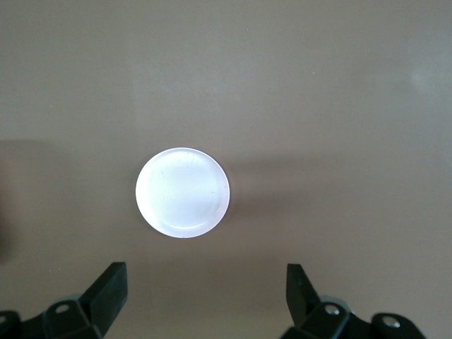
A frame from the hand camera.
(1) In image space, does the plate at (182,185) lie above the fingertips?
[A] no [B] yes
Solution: B
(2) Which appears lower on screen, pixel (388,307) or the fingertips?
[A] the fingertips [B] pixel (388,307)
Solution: B
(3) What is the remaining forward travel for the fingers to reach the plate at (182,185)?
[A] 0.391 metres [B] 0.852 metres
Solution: A
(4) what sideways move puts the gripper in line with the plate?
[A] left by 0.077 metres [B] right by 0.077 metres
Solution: A
